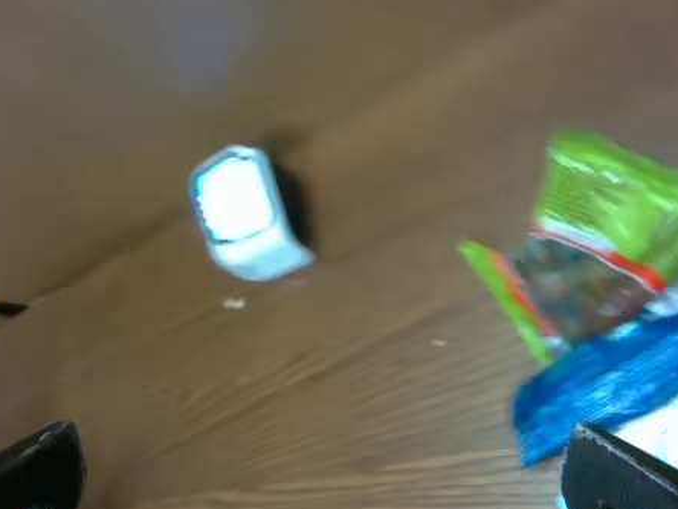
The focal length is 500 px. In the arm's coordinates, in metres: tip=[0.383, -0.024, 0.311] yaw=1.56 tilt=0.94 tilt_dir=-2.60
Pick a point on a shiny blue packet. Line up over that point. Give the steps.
Shiny blue packet: at (628, 369)
Going straight down, the gripper lands at: (589, 441)
Gap right in the image: about 0.035 m
Gap up in the image: about 0.041 m
Image right, in the arm's axes = (cos(yaw), sin(yaw)) = (cos(1.56), sin(1.56)) = (0.011, 1.000)
Image up, in the arm's axes = (-sin(yaw), cos(yaw)) = (-1.000, 0.011)
Move = gap right * image right + gap up * image up = 0.035 * (0.011, 1.000) + 0.041 * (-1.000, 0.011) = (-0.041, 0.035) m
Target = tip + move = (0.383, -0.024) + (-0.041, 0.035) = (0.342, 0.011) m
Distance to move = sqrt((-0.041)^2 + 0.035^2) = 0.054 m
Lined up to begin with (within 0.02 m)? 0.054 >= 0.02, so no
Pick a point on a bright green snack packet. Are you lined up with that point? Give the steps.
Bright green snack packet: at (639, 217)
Going straight down, the gripper lands at: (589, 441)
Gap right in the image: about 0.055 m
Gap up in the image: about 0.141 m
Image right, in the arm's axes = (cos(yaw), sin(yaw)) = (cos(1.56), sin(1.56)) = (0.011, 1.000)
Image up, in the arm's axes = (-sin(yaw), cos(yaw)) = (-1.000, 0.011)
Move = gap right * image right + gap up * image up = 0.055 * (0.011, 1.000) + 0.141 * (-1.000, 0.011) = (-0.140, 0.057) m
Target = tip + move = (0.383, -0.024) + (-0.140, 0.057) = (0.243, 0.033) m
Distance to move = sqrt((-0.140)^2 + 0.057^2) = 0.151 m
Lined up (within 0.02 m)? 0.151 >= 0.02, so no
